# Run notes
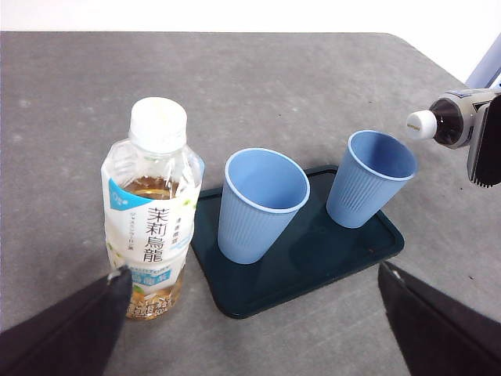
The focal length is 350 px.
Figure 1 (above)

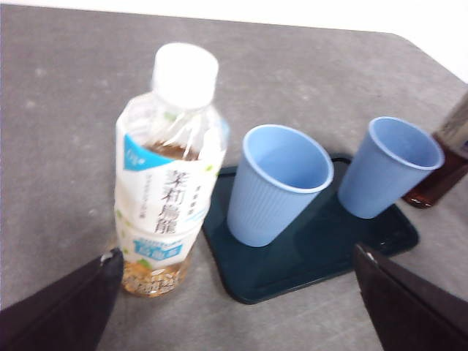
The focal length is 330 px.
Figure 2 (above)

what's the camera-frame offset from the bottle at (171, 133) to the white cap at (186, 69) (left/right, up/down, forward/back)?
Right: 1.0 centimeters, up: 2.9 centimeters, back: 1.3 centimeters.
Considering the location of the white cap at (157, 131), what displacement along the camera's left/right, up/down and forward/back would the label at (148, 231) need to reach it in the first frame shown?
Right: 1.5 centimeters, up: 5.9 centimeters, back: 3.3 centimeters.
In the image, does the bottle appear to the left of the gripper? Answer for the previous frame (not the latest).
Yes.
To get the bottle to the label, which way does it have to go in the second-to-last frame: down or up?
Down.
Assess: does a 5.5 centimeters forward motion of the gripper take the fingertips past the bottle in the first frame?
No.
